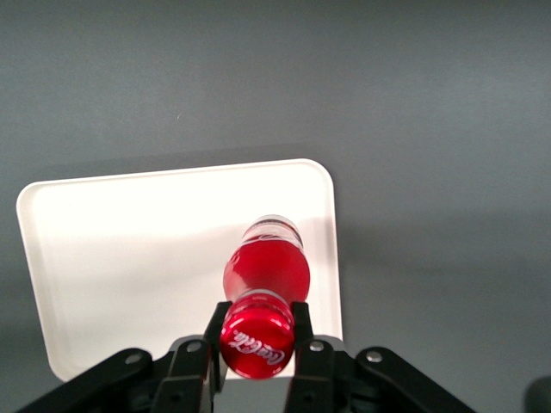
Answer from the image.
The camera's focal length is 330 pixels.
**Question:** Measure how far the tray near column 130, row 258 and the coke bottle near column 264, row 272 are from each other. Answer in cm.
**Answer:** 26.6 cm

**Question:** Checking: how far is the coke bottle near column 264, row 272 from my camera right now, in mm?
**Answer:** 156 mm

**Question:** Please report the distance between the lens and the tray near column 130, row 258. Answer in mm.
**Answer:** 368 mm

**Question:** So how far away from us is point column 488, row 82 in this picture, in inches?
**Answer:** 12.9 in

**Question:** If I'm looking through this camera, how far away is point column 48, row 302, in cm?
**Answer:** 37.7 cm

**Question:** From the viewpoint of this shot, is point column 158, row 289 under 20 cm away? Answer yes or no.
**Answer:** no

